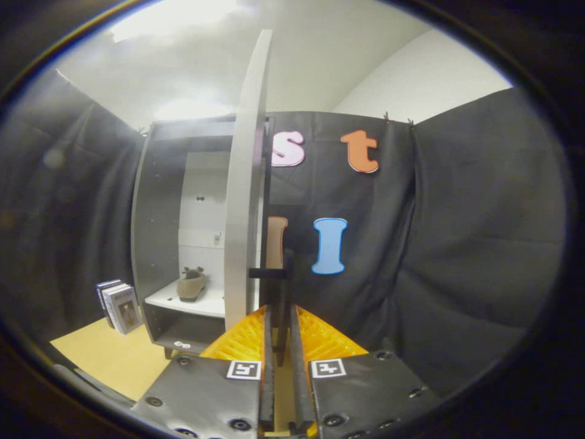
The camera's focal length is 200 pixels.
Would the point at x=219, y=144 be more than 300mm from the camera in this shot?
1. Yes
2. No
1.
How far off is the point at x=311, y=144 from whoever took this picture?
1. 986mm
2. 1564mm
1.
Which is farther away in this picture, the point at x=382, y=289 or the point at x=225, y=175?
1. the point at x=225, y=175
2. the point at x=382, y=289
2.
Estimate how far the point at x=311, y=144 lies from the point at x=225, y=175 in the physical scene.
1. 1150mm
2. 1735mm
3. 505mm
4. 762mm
3.
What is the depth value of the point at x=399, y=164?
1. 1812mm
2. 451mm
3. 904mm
3.
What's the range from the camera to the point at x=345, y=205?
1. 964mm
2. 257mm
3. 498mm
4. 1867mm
1.
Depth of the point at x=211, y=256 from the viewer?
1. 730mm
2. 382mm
1.
